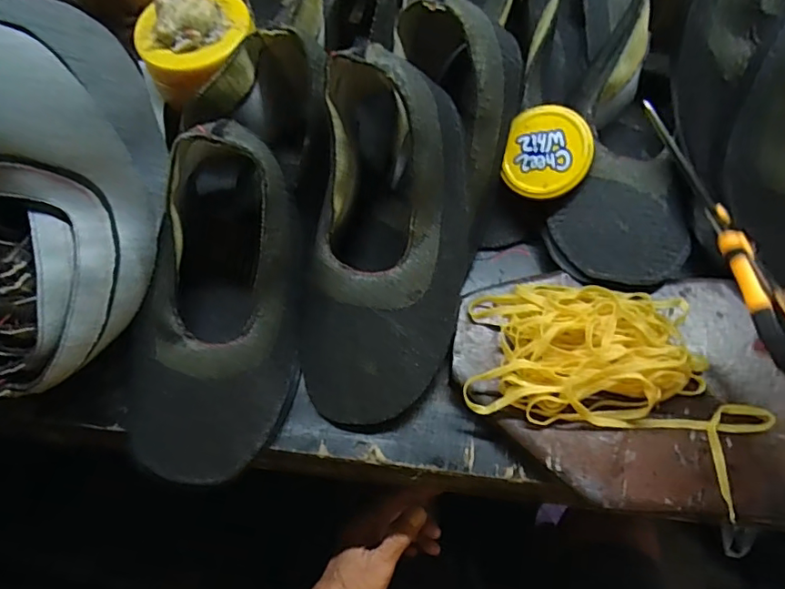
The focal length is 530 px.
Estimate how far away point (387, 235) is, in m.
0.332
